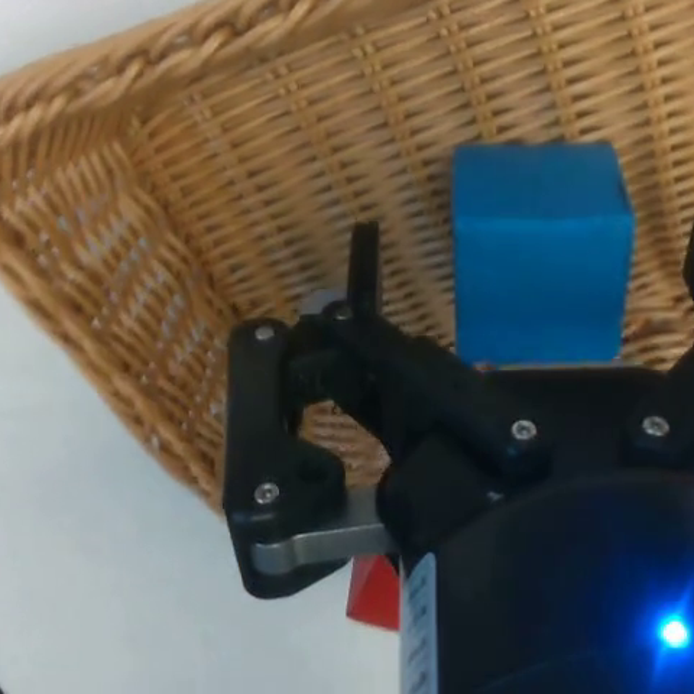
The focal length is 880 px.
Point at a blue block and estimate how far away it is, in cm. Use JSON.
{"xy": [544, 220], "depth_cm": 23.1}
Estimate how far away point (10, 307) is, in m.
0.350
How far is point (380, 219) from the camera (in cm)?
29.7
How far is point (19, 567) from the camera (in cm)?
45.5
